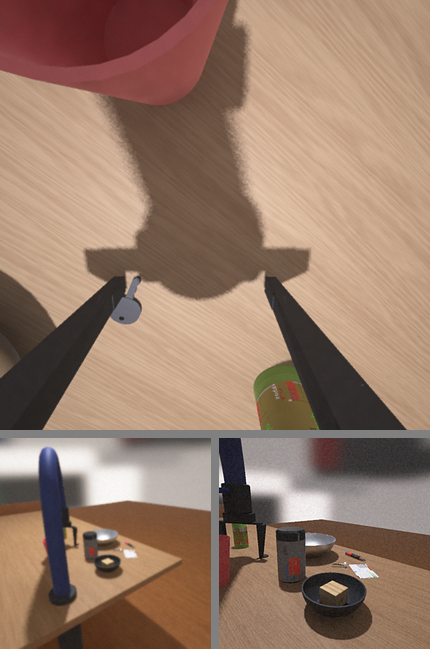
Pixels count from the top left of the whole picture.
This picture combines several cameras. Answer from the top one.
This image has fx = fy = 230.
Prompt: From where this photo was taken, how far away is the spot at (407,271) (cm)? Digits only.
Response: 18.5

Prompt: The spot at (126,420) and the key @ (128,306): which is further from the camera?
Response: spot at (126,420)

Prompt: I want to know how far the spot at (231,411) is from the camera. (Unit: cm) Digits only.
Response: 22.0

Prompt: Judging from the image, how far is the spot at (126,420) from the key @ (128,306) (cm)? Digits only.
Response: 13.1

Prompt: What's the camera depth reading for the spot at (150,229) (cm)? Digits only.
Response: 16.8

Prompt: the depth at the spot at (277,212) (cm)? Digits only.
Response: 16.8

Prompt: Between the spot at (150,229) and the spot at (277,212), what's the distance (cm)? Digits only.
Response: 9.4

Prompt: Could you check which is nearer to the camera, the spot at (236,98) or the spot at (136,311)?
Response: spot at (236,98)

